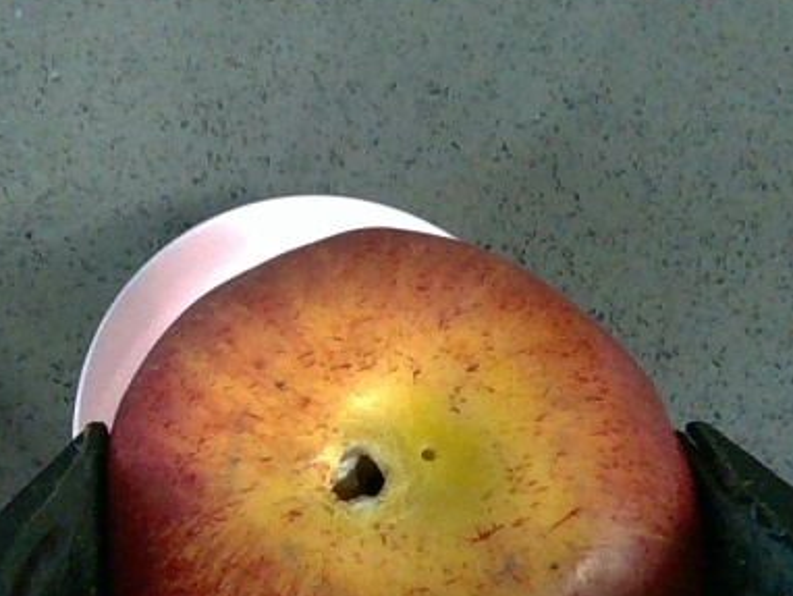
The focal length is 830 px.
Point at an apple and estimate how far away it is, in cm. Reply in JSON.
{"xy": [407, 528], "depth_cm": 8.1}
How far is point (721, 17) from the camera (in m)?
0.34
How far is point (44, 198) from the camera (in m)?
0.26
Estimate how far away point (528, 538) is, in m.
0.08
